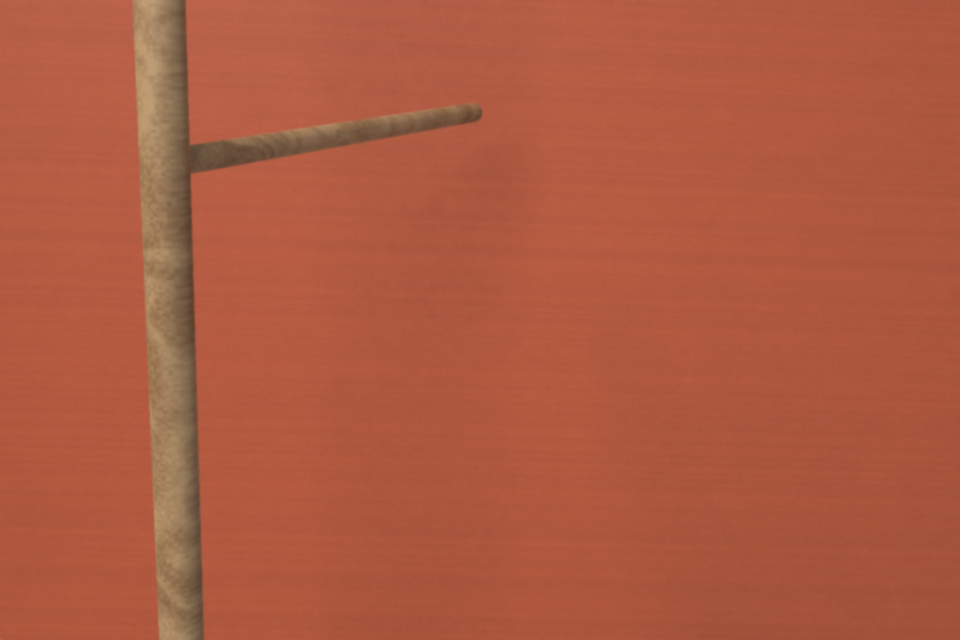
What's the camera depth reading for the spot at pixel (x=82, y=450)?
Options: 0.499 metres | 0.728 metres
0.499 metres
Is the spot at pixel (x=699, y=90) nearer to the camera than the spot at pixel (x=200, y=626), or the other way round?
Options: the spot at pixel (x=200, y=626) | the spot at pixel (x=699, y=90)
the spot at pixel (x=200, y=626)
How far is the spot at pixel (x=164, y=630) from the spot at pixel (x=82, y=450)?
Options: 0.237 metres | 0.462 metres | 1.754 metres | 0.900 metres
0.237 metres
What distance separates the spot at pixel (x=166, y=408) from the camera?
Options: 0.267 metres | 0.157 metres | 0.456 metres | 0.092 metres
0.267 metres
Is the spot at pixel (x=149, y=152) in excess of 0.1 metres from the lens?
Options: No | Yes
Yes
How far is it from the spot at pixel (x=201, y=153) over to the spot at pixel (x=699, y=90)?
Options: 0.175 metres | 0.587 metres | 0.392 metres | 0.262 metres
0.262 metres
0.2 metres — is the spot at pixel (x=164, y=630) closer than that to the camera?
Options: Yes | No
No
